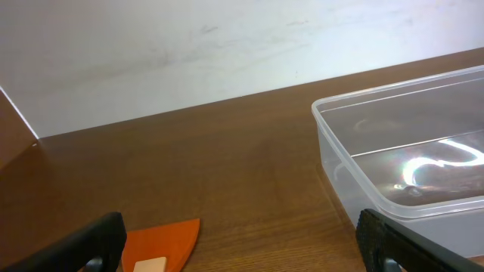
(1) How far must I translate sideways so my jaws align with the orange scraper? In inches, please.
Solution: Left: 3.6 inches
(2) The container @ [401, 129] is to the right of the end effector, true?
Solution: Yes
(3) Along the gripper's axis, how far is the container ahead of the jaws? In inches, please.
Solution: 9.3 inches
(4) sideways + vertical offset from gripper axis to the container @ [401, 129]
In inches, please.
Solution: Right: 8.6 inches, then down: 2.6 inches
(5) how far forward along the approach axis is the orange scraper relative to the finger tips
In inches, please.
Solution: 5.2 inches
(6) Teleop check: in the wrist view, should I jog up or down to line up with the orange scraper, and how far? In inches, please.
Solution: Down: 6.4 inches
